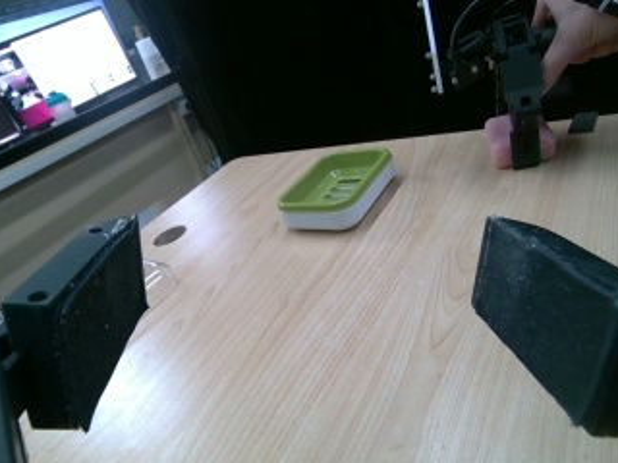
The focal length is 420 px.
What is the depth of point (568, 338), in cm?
7.2
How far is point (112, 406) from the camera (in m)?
0.33
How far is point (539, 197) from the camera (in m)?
0.36
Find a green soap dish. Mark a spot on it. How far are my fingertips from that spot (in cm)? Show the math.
Where the fingertips would meet: pixel (304, 255), depth ≈ 11.2 cm
Green soap dish: pixel (321, 205), depth ≈ 41.3 cm
Ahead = object depth - fingertip depth = 41.3 - 11.2 = 30.1 cm
Right of the fingertips ≈ 4.5 cm
Down from the fingertips ≈ -3.2 cm
Total distance = √(ahead² + right² + down²) = √(30.1² + 4.5² + (-3.2)²) = 30.6 cm
